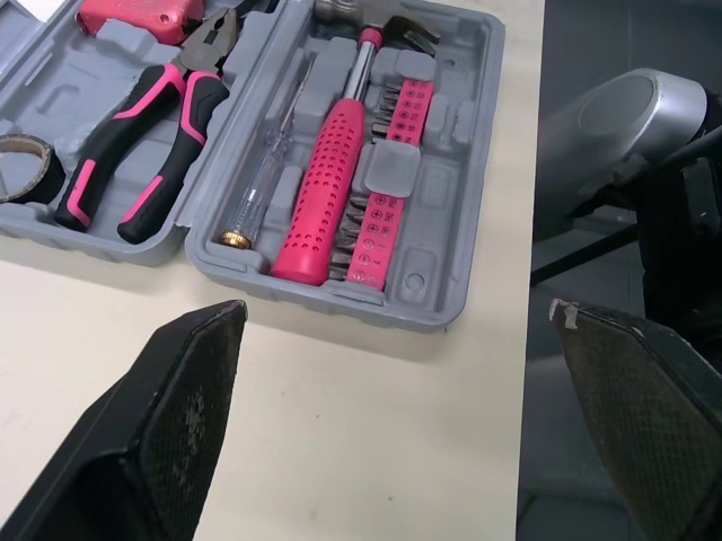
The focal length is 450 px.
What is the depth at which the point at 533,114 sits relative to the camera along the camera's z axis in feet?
0.83

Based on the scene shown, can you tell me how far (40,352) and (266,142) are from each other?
0.14 meters

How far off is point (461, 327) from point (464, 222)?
0.152ft

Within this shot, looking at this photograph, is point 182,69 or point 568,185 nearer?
point 182,69

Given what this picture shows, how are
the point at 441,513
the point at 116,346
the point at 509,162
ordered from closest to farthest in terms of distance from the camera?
the point at 441,513 < the point at 116,346 < the point at 509,162

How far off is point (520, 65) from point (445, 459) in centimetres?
22.9

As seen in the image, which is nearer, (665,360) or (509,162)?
(665,360)

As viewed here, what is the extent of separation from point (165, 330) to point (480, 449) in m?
0.14

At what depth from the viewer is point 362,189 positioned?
0.21 m

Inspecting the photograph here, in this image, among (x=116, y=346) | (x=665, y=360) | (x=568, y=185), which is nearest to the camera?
(x=665, y=360)

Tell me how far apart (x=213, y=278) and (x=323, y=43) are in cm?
15.6

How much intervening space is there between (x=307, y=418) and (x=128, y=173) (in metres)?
0.15

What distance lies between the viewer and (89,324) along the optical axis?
192 mm

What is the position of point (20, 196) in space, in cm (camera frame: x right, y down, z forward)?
(-15.9, -3.5, 20.1)

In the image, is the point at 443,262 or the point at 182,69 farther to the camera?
the point at 182,69

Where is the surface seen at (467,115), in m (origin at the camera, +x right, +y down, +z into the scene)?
(0.052, -0.081, 0.228)

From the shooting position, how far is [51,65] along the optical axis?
9.56 inches

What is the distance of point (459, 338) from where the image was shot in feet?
0.64

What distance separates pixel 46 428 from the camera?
0.17 metres

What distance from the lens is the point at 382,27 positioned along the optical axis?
25.4 cm

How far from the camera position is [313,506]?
16.5cm

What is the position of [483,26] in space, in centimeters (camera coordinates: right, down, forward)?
(6.7, -14.2, 25.4)

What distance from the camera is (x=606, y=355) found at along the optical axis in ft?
0.27
